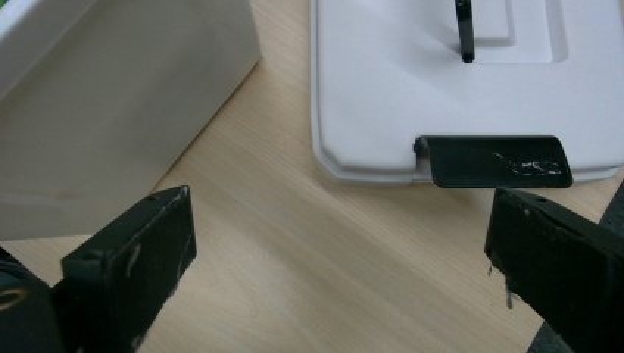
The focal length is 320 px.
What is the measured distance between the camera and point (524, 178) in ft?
0.492

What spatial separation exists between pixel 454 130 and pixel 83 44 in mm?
167

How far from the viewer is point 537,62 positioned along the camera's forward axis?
0.610 feet

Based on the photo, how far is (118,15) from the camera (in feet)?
0.340

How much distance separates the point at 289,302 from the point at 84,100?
14.1 centimetres

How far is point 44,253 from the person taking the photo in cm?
19.4

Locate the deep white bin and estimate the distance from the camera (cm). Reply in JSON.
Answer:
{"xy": [111, 111], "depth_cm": 12.6}

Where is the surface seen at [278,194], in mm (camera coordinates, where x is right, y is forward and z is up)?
(-20, 197, -12)

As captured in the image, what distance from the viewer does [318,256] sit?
190 mm

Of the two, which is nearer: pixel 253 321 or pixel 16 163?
pixel 16 163

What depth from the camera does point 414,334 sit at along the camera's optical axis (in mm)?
181

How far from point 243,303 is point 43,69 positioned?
0.480 ft

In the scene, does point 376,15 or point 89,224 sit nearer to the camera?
point 89,224

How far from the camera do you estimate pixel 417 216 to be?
0.631 ft

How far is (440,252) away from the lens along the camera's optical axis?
0.617 ft

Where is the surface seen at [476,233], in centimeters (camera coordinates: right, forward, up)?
(9.8, 18.9, -3.4)

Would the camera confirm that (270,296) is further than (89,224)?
Yes

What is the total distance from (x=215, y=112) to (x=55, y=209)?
0.103 metres
